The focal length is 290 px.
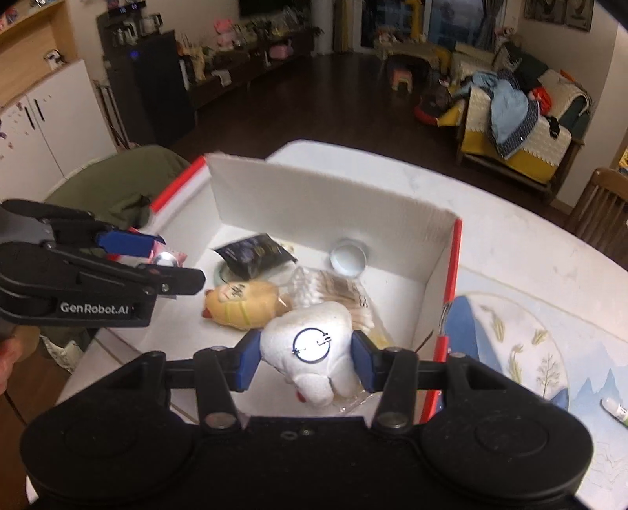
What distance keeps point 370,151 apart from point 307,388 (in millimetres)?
1885

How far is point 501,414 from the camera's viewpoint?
0.050 meters

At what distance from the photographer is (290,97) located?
7.771 feet

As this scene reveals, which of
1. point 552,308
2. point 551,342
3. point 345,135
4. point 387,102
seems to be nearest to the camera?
point 551,342

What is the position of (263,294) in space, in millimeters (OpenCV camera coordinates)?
(-41, 23, 266)

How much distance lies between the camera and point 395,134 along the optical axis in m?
1.924

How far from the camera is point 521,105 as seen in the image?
1.083 metres

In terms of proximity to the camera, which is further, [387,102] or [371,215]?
[387,102]

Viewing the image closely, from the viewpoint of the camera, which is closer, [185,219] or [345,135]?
[185,219]

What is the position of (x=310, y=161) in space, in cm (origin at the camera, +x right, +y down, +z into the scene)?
(0.3, -18.0, 46.9)

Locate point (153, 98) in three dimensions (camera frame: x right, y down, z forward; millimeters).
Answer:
(-1062, -1169, 1550)

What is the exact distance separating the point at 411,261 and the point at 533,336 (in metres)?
0.190

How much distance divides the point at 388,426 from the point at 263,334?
0.095 metres

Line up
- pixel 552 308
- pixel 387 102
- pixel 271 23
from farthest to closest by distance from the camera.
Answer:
1. pixel 271 23
2. pixel 387 102
3. pixel 552 308

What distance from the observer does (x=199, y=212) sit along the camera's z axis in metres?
0.326

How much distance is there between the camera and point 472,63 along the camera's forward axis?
2511mm

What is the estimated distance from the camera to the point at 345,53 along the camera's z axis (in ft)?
11.541

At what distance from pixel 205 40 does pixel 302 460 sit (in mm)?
3099

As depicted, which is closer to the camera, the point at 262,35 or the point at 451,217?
the point at 451,217

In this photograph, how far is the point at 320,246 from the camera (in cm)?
34.5

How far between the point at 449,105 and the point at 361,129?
80.4 centimetres

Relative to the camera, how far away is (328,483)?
0.040 m

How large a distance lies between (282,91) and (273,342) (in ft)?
9.602
